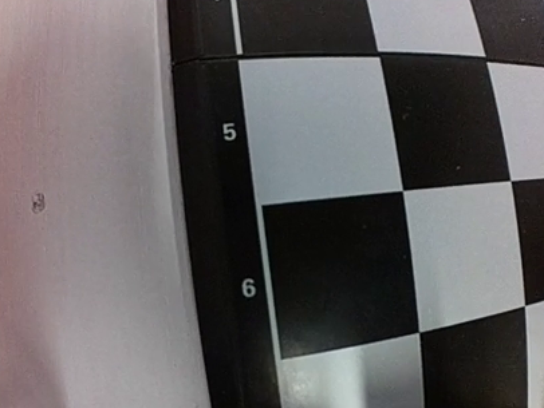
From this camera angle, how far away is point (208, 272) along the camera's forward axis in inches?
3.50

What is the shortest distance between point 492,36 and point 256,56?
6.5cm

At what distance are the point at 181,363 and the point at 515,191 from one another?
91mm

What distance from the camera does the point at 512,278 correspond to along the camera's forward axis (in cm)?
10.1

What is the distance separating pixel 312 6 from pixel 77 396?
10.7 centimetres

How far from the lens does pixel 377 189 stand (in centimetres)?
9.7

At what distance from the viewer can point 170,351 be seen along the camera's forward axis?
0.10 m

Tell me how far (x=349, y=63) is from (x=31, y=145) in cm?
7.7

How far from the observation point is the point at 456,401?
0.09 m

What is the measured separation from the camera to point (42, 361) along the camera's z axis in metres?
0.09

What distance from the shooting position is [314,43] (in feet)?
0.32

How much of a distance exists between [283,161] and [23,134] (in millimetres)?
63

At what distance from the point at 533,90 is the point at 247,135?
80mm

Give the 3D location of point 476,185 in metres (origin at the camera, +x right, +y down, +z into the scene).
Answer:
(0.049, -0.005, 0.102)

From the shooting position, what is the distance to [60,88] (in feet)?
0.34

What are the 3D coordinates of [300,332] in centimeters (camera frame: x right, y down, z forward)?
(0.6, 2.6, 9.0)

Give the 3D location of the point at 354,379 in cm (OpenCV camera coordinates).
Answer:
(1.8, 3.7, 9.1)

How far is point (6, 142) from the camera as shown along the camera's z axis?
98 mm
